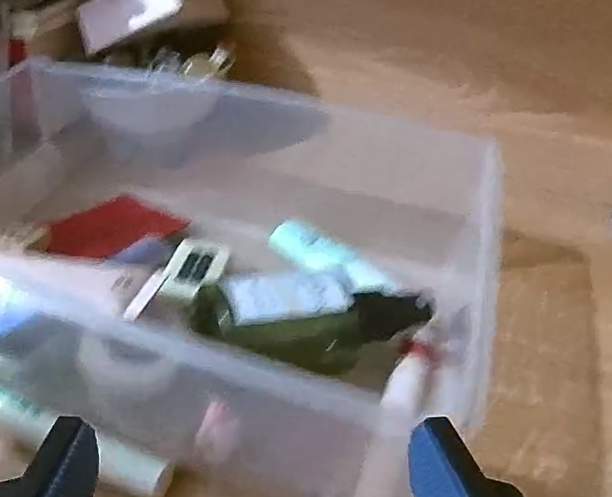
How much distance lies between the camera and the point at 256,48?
1.266ft

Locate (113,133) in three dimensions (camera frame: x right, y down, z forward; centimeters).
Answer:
(-10.5, -6.5, 30.1)

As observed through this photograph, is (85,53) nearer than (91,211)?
No

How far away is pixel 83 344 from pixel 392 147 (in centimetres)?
16.5

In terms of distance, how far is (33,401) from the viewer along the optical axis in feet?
0.627

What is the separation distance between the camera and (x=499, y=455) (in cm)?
20.4

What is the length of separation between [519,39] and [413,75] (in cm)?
7.4

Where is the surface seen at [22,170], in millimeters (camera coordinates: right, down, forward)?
(-161, -47, 301)

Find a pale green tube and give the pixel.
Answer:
(44, 422)

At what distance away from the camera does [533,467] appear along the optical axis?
200mm

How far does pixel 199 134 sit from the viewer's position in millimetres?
286

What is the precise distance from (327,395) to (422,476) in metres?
0.034

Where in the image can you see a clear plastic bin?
[483, 187]

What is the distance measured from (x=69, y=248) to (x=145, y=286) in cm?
7.4

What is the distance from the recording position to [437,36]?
341 mm

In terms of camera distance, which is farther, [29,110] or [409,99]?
[409,99]

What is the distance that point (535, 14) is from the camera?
1.015 feet

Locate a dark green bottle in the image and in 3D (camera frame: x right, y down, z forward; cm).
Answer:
(297,319), at (-0.3, 2.4, 19.3)

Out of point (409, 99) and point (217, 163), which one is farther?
point (409, 99)

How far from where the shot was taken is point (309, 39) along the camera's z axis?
0.370m
